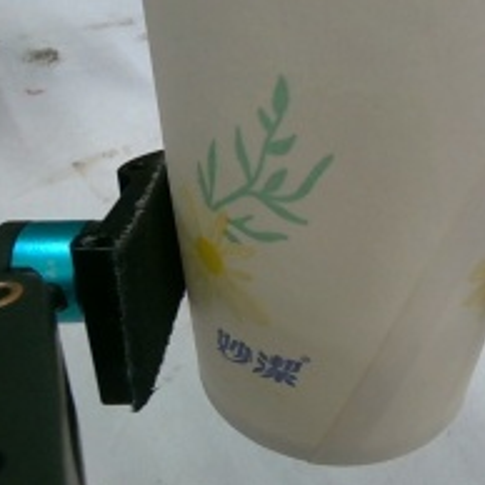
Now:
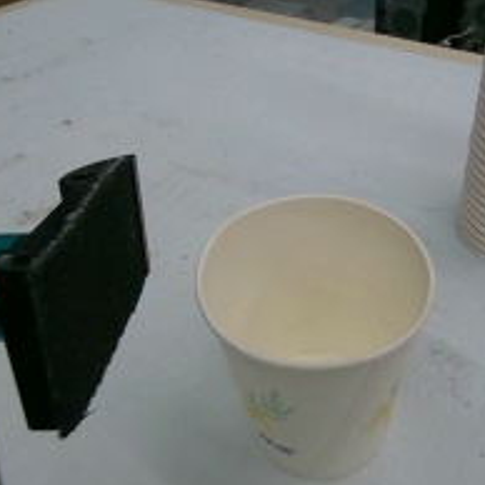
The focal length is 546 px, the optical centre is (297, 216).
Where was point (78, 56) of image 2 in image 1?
hidden
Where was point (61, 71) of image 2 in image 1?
hidden
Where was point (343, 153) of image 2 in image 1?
out of view
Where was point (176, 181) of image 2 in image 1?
hidden
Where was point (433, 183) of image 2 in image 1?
out of view
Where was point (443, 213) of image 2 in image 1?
out of view
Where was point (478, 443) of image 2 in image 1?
out of view
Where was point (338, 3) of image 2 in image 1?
out of view
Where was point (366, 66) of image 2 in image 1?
out of view
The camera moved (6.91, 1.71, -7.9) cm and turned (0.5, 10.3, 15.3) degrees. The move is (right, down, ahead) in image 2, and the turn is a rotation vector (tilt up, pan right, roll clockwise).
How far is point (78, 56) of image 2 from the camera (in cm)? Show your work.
Match in image 1: hidden, so can't triangulate
Depth ≈ 51.5 cm
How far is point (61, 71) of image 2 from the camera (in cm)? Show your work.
Match in image 1: hidden, so can't triangulate
Depth ≈ 48.9 cm
